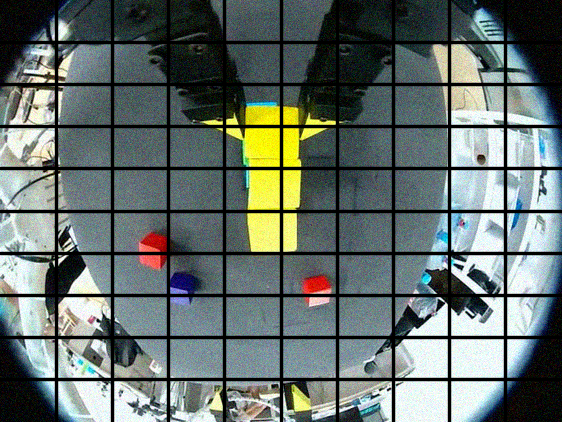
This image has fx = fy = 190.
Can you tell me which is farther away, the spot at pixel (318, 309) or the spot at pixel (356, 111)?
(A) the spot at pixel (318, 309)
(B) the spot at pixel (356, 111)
A
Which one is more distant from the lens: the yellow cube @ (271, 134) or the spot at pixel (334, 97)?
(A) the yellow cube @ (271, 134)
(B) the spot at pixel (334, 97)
A
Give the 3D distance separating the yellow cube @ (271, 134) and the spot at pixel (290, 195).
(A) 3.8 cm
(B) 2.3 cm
A
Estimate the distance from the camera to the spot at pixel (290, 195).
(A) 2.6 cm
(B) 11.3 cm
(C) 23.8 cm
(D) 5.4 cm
B
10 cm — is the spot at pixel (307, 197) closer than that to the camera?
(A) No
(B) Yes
A
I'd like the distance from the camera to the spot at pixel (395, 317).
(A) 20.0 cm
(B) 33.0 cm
B
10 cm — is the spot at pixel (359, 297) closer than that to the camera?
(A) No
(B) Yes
A
